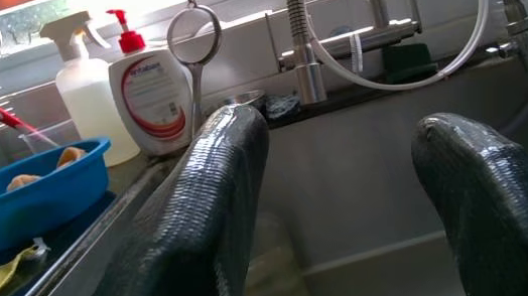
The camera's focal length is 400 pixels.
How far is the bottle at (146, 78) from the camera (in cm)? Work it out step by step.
Actual span ≈ 16.0 cm
Edge pixels: (131, 31), (171, 151)
Span in the image = sqrt((171 - 131)^2 + (151 - 31)^2) = 126 px
Distance from the camera = focal length * actual span / span in the image = 400 * 16.0 / 126 = 50.8 cm
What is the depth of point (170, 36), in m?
0.53
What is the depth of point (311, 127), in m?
0.52
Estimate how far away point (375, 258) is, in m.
0.56
